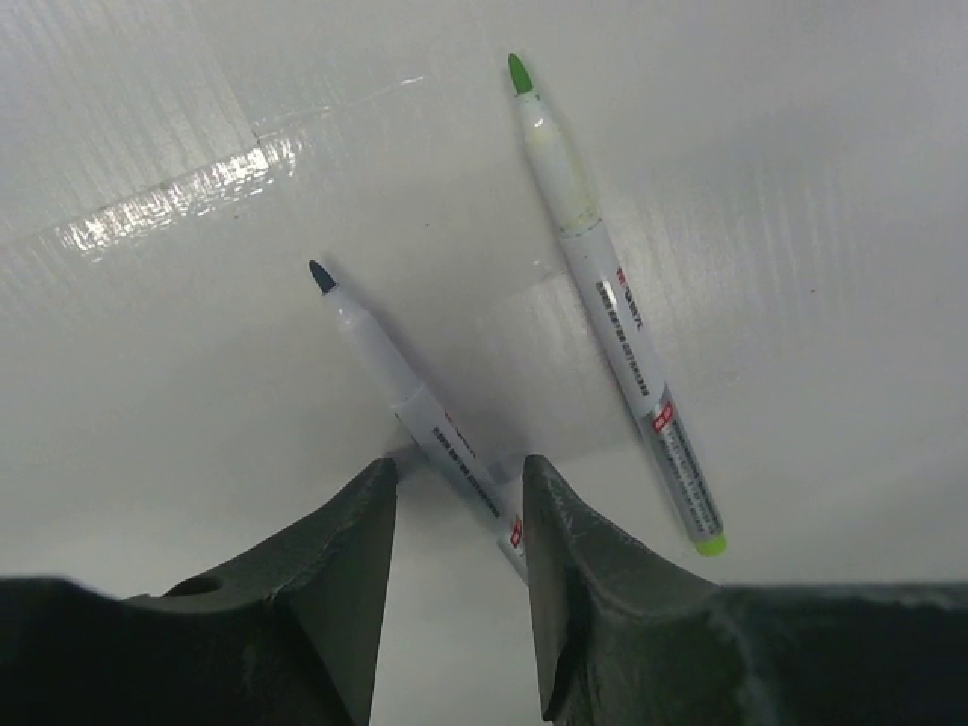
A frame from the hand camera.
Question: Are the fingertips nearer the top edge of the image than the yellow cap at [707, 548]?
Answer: Yes.

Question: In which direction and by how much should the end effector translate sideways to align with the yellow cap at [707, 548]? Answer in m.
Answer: Right 0.068 metres.

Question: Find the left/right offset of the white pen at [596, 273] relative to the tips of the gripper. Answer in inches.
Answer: Right 1.2 inches.

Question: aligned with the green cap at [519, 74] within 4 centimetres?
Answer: No.

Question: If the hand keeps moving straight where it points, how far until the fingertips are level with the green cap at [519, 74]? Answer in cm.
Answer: 3.4 centimetres.

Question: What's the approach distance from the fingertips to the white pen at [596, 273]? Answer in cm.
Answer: 1.8 centimetres.

